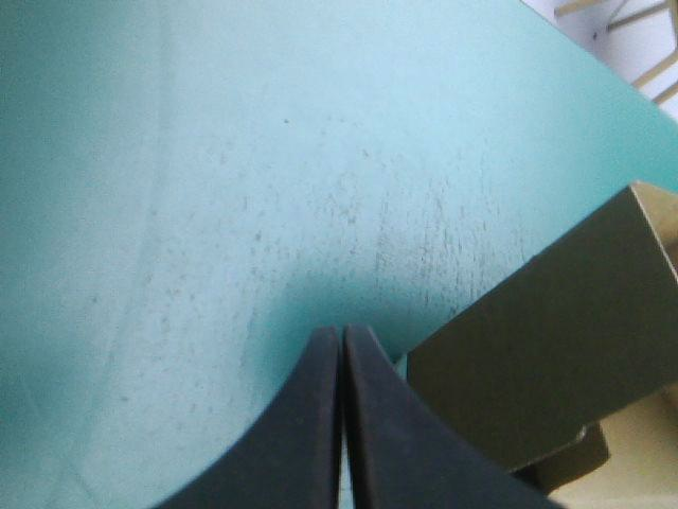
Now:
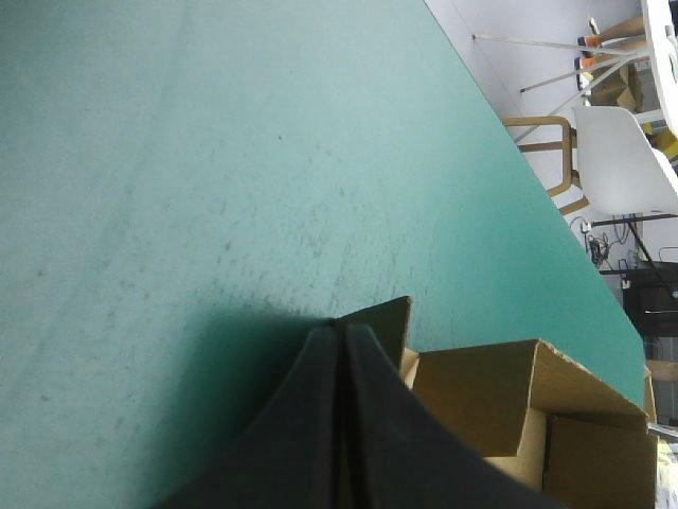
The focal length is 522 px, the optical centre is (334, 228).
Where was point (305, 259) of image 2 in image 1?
[340, 228]
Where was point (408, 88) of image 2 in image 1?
[419, 27]
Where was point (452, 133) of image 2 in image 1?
[483, 56]
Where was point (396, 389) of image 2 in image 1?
on the gripper
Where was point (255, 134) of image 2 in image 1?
[261, 125]
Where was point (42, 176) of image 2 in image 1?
[75, 219]
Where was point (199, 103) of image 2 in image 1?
[198, 114]
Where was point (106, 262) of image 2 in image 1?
[148, 277]
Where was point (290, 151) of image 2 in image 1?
[301, 130]
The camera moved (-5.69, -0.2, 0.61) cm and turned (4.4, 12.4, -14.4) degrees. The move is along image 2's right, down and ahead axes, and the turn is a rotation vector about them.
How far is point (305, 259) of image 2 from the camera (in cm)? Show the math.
Match in image 1: (340, 228)
Lens distortion: small
With the camera's turn undone = (340, 228) rotated by (-4.4, -12.4, 14.4) degrees = (221, 255)
Parallax in x = 221 - 305 = -84 px
Pixels from centre = 221 - 334 = -113 px
Depth = (focal length * move right - pixels from centre * move ahead) / parallax = (522 * (-5.69) - (-113) * 0.61) / (-84) = (-2970.18 - (-68.93)) / (-84) = -2901.25 / (-84) = 34.5 cm
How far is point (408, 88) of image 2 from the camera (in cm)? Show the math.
Match in image 1: (419, 27)
Lens distortion: small
With the camera's turn undone = (419, 27) rotated by (-4.4, -12.4, 14.4) degrees = (346, 87)
Parallax in x = 346 - 408 = -62 px
Pixels from centre = 346 - 334 = 12 px
Depth = (focal length * move right - pixels from centre * move ahead) / parallax = (522 * (-5.69) - 12 * 0.61) / (-62) = (-2970.18 - 7.32) / (-62) = -2977.5 / (-62) = 48.0 cm
